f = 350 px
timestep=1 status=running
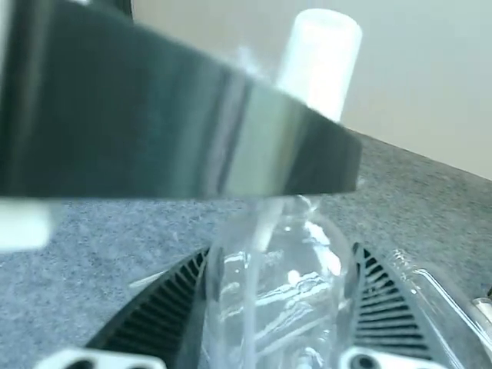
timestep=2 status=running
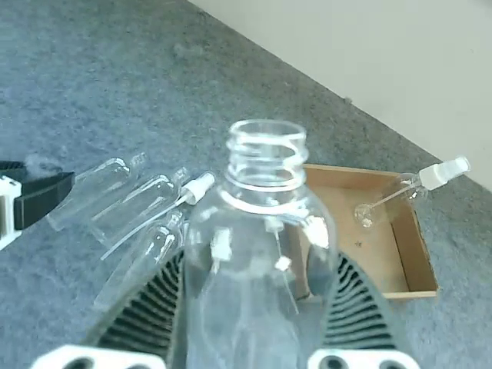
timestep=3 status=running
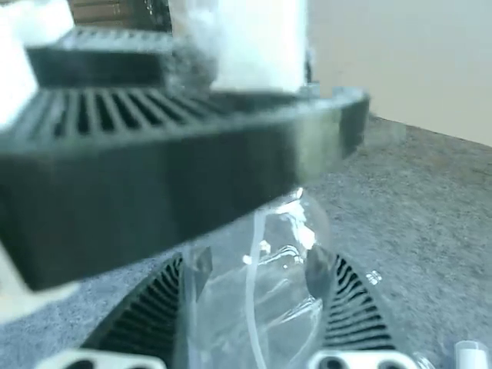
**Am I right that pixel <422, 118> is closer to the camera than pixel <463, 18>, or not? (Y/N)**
N

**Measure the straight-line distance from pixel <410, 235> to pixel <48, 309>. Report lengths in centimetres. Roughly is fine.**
29

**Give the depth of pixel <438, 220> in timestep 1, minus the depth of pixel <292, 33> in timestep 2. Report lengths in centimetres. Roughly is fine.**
-16

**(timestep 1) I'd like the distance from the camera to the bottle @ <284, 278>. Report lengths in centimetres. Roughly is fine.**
10

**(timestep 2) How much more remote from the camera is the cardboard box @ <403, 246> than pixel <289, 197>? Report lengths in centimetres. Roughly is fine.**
33

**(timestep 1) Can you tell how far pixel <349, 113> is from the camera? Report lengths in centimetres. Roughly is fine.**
49

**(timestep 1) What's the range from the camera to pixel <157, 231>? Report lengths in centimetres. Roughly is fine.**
30

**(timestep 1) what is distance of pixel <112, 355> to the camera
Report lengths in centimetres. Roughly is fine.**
7

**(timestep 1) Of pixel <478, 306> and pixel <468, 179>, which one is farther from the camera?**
pixel <468, 179>

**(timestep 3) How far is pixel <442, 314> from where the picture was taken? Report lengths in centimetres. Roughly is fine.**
23

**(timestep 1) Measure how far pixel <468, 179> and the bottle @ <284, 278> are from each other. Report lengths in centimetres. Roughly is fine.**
39

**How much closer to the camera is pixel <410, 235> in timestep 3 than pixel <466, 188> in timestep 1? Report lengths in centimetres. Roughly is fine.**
10

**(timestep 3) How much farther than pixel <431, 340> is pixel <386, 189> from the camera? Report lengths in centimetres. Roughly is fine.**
13

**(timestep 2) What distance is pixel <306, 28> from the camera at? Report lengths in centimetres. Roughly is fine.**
49

